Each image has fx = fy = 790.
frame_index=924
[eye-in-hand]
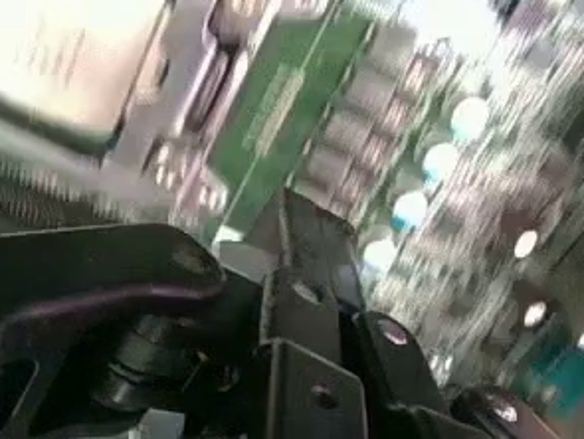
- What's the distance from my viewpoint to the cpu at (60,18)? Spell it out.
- Seven inches
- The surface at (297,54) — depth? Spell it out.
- Seven inches
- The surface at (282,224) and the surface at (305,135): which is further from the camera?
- The surface at (305,135)
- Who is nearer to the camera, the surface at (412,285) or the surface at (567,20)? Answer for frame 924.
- The surface at (567,20)
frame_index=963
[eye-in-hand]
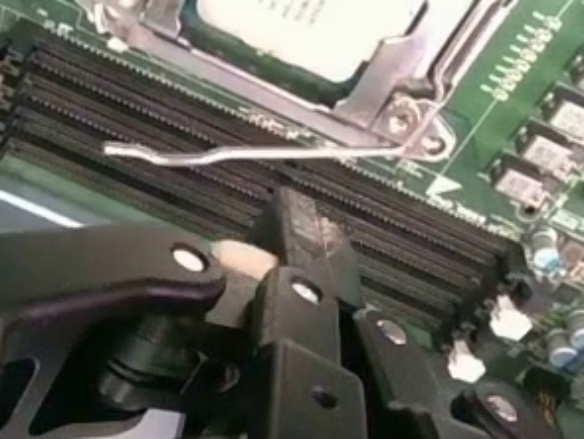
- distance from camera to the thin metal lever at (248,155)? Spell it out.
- Eight inches
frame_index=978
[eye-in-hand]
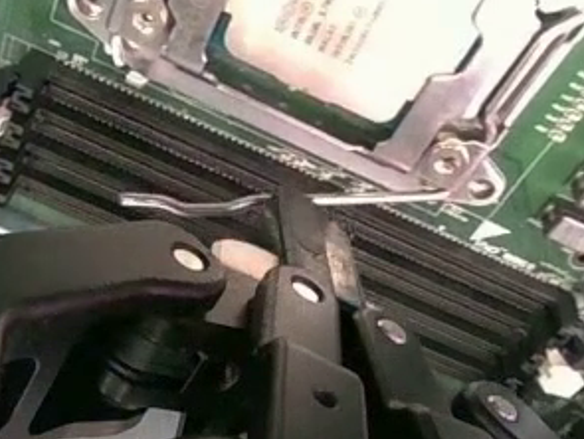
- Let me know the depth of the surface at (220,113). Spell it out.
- Seven inches
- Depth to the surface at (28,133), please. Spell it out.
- Seven inches
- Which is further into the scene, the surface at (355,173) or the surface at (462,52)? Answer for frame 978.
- The surface at (355,173)
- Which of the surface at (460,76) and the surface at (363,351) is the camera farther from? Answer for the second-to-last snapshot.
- The surface at (460,76)
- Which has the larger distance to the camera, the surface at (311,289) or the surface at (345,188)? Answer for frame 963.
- The surface at (345,188)
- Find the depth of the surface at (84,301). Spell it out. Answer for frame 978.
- Four inches
